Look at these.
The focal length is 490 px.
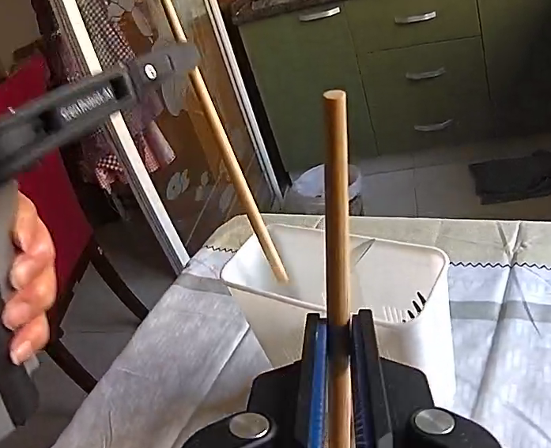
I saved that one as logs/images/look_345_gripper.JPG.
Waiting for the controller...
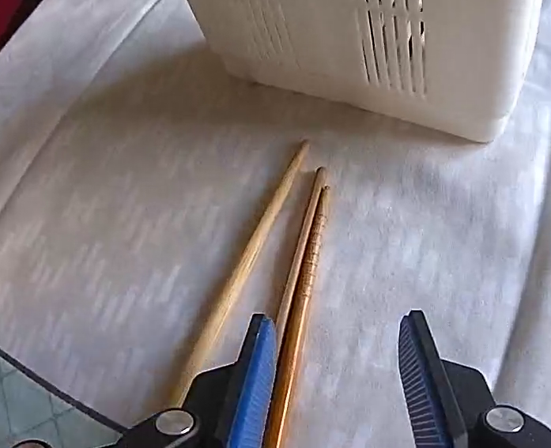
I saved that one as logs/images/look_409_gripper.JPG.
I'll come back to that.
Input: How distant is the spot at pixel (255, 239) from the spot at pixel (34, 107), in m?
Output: roughly 0.19 m
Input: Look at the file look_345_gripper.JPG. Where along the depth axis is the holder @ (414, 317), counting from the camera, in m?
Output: Roughly 0.25 m.
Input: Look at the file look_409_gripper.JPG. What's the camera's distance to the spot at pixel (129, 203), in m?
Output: The spot at pixel (129, 203) sits about 0.21 m away.
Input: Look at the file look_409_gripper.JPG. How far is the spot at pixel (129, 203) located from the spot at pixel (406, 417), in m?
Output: Roughly 0.14 m.
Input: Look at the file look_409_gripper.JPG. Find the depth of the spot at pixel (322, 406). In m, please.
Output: Its depth is about 0.14 m.
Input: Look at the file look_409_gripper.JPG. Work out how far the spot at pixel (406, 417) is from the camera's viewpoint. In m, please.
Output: Its depth is about 0.14 m.
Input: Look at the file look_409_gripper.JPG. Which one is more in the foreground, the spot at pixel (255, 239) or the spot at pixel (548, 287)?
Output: The spot at pixel (548, 287), it seems.
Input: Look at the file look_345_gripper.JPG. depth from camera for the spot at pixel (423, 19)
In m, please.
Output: Depth: 1.57 m.
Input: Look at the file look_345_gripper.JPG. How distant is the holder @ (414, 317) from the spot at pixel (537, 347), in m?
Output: The distance is about 0.20 m.
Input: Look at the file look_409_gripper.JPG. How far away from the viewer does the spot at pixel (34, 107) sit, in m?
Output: That's 0.27 m.
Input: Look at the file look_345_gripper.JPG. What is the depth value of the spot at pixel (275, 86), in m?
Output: The spot at pixel (275, 86) sits about 1.84 m away.
